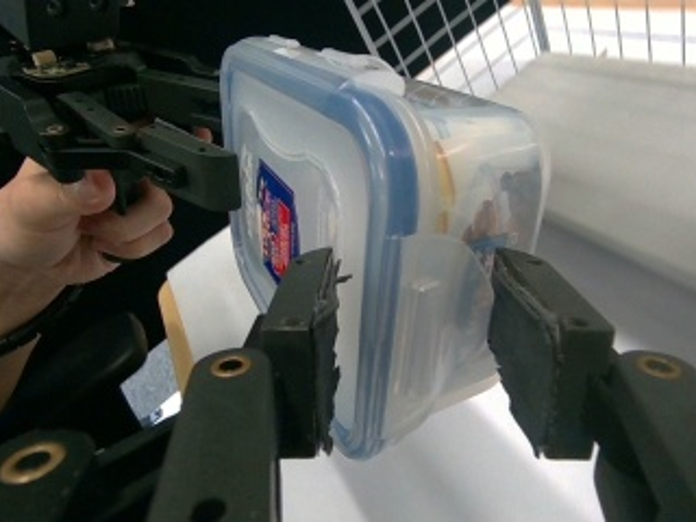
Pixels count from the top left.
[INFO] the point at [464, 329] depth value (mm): 109
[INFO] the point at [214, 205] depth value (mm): 178
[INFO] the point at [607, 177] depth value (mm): 288
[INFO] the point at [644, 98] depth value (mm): 315
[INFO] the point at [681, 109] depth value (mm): 292
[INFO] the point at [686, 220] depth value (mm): 243
